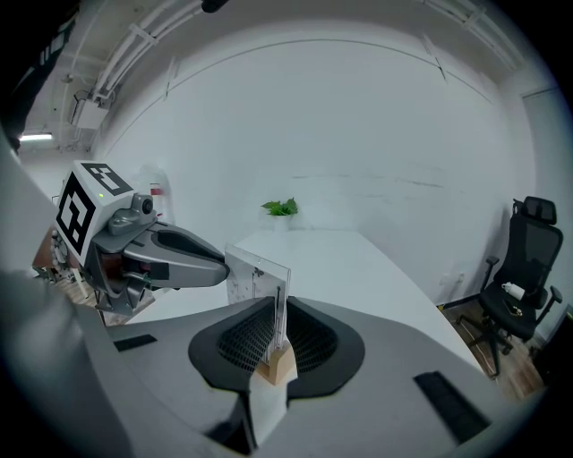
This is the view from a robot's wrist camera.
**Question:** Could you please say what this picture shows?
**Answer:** A wide-angle view shows two grippers at a white table, with a thin, pale, flat item held between them.

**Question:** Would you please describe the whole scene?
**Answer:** The photo looks over a gripper towards a white table against a plain white wall, with a small green plant near the far end. A second gripper with black-and-white square markers reaches in from the left, and a thin, pale, flat item is held between the two. A black office chair stands on the right, and pipes run along the ceiling at the upper left.

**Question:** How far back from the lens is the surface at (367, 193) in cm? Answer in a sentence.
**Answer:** The z-distance from the camera to the surface at (367, 193) is 65.6 centimeters.

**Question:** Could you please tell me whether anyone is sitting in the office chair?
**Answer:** No, the office chair has nobody sitting in it.

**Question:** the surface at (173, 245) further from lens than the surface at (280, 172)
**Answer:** Nope

